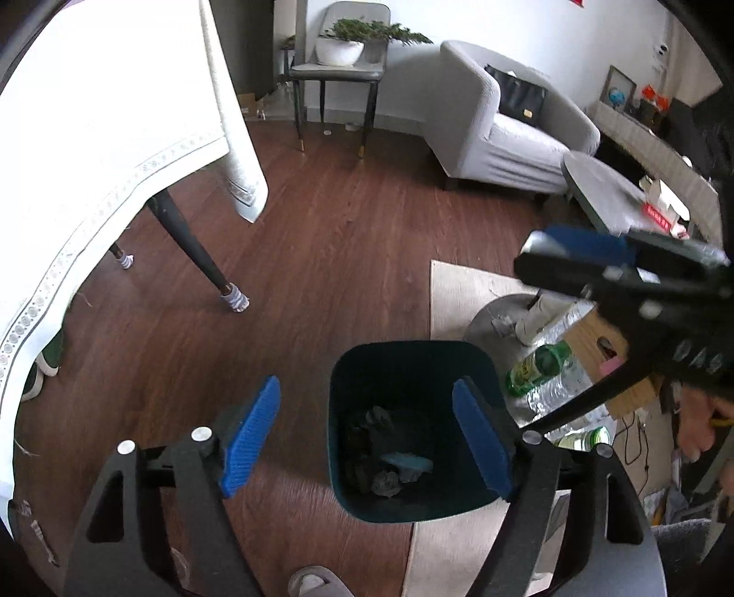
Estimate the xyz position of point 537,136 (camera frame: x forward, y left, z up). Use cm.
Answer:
(82.8, -69.8, 67.8)

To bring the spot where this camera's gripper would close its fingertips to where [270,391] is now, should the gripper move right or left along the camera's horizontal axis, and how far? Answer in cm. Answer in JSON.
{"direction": "left", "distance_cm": 3.8}

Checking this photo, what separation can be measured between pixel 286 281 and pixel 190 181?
823mm

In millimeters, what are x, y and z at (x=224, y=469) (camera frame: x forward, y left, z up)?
(64, 40, -47)

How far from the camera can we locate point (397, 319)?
0.705m

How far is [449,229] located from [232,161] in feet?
2.527

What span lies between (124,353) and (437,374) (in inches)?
30.90

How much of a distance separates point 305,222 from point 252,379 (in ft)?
1.748

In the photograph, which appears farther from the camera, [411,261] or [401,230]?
[401,230]

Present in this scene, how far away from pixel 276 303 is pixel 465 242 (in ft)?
2.101

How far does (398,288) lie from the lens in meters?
0.762

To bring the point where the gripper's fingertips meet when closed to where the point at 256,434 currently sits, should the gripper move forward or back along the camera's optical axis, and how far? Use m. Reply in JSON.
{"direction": "back", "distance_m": 0.043}

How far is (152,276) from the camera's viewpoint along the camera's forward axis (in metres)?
0.708

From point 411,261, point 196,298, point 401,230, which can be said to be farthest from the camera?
point 401,230

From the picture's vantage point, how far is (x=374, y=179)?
1080 millimetres

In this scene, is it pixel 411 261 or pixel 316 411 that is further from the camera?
pixel 411 261

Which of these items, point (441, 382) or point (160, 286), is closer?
point (441, 382)

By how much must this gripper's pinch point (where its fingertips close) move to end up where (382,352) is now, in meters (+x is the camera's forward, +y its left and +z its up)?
(0.231, -0.023, -0.027)

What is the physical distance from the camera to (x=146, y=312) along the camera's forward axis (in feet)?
2.084

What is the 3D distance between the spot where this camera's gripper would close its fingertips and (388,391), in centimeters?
39.4

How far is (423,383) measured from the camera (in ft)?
1.545

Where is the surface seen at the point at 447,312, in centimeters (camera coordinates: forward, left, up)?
(73.0, -22.0, -2.3)

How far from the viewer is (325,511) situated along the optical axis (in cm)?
43.6

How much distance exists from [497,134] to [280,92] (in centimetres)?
202.4

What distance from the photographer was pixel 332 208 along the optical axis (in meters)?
0.941

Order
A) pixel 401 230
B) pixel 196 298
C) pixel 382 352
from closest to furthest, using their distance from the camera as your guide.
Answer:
pixel 382 352, pixel 196 298, pixel 401 230

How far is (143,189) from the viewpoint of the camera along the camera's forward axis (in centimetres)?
23.2
